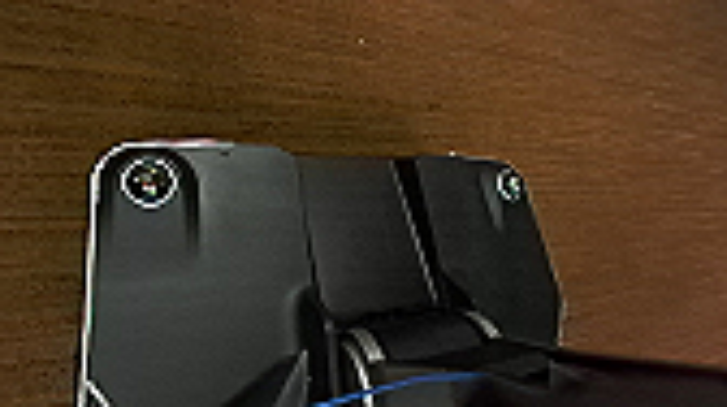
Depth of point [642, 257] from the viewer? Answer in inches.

Around 44.5 in.

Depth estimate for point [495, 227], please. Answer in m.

I'd say 0.632 m.

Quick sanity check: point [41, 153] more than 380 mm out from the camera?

Yes

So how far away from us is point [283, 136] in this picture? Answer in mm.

Close to 717 mm.

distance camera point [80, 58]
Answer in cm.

I'd say 71.2 cm.

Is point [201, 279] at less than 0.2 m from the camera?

No

